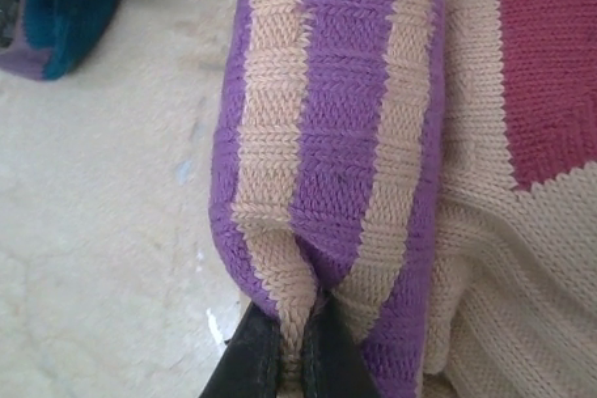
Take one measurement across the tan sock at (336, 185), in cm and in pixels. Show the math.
True size ≈ 3.8 cm
Endpoints: (213, 179), (437, 191)
Size in pixels = sqrt((437 - 213)^2 + (191 - 179)^2) = 224 px
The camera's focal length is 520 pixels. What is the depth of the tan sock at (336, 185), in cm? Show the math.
Distance from the camera = focal length * true size / size in pixels = 520 * 3.8 / 224 = 8.8 cm
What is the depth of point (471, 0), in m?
0.099
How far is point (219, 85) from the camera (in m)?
0.147
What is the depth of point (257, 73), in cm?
8.4
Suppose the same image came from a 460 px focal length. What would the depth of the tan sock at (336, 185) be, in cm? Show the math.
Distance from the camera = focal length * true size / size in pixels = 460 * 3.8 / 224 = 7.8 cm
